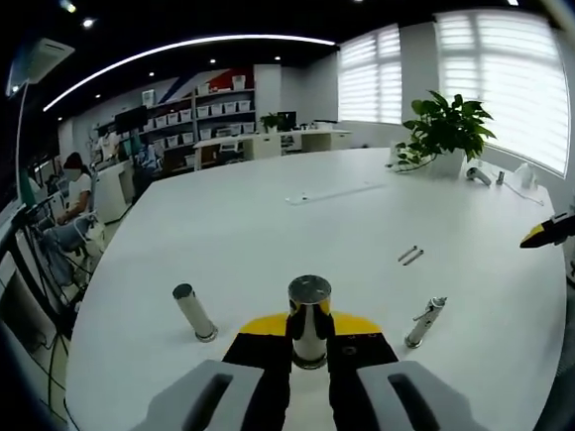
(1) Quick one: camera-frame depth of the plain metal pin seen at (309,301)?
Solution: 8.8 centimeters
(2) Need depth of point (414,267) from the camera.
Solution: 24.4 centimeters
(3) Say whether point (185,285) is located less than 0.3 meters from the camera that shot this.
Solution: Yes
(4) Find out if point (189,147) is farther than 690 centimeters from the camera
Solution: No
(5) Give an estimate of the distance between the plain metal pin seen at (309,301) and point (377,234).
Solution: 27.9 centimeters
